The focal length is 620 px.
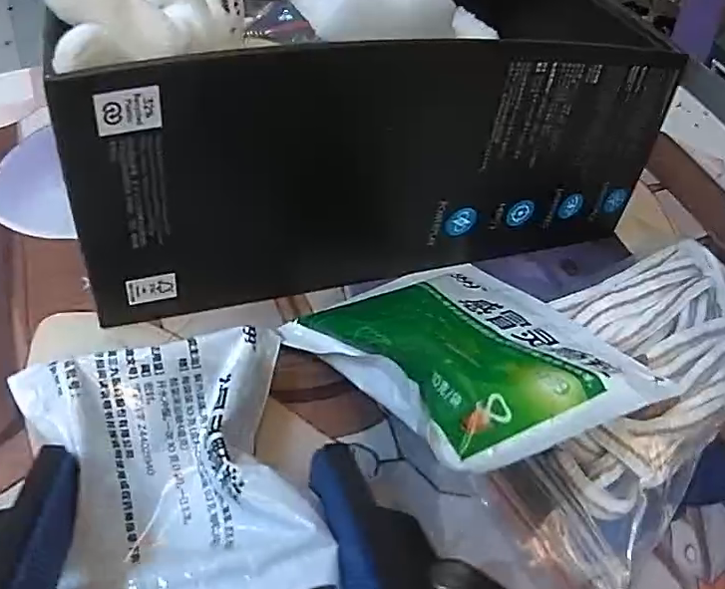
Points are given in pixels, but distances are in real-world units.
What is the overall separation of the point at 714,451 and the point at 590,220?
3.34 inches

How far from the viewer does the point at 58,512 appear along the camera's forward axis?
9.2 cm

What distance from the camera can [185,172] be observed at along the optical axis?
0.124 metres

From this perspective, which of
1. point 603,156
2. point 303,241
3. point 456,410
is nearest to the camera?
point 456,410

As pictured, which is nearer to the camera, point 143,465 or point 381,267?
point 143,465

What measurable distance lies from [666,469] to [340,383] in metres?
0.085

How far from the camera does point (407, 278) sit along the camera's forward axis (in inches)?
7.01

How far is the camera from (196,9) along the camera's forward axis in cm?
14.0

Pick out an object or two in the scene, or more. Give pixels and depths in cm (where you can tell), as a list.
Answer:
- green pouch (471,368): 12.1 cm
- black box (361,168): 14.2 cm
- clear white printed pouch (191,467)
- white plush toy (147,14): 11.7 cm

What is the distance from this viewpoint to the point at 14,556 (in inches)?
2.83

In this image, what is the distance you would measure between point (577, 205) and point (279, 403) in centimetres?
11.4

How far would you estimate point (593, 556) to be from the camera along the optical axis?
0.126 metres

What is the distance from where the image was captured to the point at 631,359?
138 millimetres

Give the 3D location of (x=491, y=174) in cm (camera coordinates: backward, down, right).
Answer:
(-16.2, -3.2, 3.6)

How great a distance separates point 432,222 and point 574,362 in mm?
59

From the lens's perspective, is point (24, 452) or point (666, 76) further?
point (666, 76)

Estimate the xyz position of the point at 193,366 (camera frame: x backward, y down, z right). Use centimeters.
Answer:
(-12.6, 1.5, -3.6)

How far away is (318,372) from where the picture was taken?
153mm
